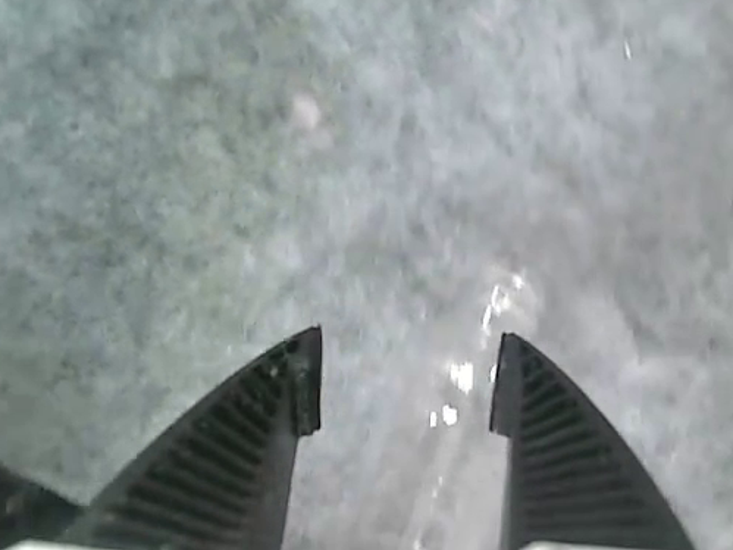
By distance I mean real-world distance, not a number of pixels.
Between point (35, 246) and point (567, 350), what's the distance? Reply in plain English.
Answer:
About 14.7 cm.
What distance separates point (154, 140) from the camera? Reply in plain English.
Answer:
Approximately 16.7 cm.
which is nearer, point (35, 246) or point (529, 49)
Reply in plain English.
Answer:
I'd say point (529, 49).
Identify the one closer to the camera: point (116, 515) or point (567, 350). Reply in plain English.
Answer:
It looks like point (116, 515) is nearer.
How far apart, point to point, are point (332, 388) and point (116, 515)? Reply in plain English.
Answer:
Straight line: 11.1 cm.
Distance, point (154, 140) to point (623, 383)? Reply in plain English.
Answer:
That's roughly 14.5 cm.
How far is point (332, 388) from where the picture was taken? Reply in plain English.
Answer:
It's roughly 19.5 cm from the lens.
